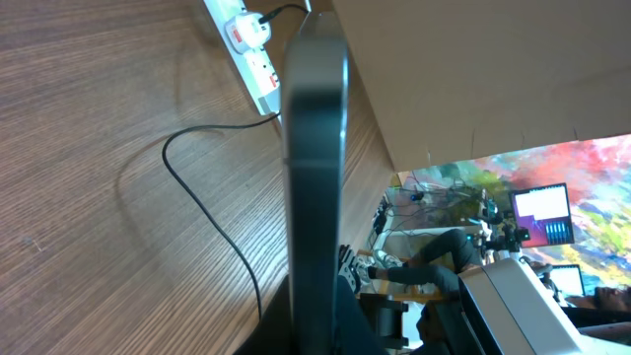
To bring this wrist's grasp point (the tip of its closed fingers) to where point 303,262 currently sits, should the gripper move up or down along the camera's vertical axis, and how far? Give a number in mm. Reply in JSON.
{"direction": "up", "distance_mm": 18}

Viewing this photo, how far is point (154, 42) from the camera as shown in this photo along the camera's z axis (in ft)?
1.283

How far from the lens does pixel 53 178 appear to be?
29.4 cm

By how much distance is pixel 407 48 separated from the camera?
74.6cm

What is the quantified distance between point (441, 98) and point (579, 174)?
180.8cm

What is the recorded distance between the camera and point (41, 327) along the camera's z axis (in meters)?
0.274

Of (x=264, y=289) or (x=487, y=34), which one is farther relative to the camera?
(x=487, y=34)

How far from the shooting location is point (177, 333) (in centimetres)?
36.9

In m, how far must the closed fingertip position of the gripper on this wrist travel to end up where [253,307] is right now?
0.411

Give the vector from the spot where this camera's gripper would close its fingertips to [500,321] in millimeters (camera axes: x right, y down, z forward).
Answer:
(67, 18, 18)

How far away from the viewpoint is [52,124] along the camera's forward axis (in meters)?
0.298

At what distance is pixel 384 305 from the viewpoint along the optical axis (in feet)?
1.599

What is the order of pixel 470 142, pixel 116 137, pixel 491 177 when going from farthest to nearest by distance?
pixel 491 177 > pixel 470 142 > pixel 116 137

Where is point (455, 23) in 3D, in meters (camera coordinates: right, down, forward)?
(0.299, -0.331, 0.677)

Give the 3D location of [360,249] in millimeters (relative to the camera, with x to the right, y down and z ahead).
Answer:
(101, 164, 733)

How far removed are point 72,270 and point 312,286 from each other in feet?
1.094

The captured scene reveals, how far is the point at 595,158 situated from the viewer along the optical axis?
6.240 ft

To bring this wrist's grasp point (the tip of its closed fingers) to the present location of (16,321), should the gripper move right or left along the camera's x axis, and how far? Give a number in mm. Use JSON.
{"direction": "left", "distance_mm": 247}

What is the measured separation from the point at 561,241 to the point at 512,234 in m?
0.713

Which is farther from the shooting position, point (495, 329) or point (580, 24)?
point (580, 24)

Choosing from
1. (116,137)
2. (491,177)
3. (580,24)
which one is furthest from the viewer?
(491,177)

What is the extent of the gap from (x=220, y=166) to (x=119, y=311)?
209 millimetres

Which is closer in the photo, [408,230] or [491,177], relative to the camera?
[491,177]

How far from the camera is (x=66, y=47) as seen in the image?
0.315 metres

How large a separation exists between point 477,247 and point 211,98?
178.6 centimetres

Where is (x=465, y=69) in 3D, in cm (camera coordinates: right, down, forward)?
(33.9, -24.6, 71.9)

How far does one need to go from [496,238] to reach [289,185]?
2032mm
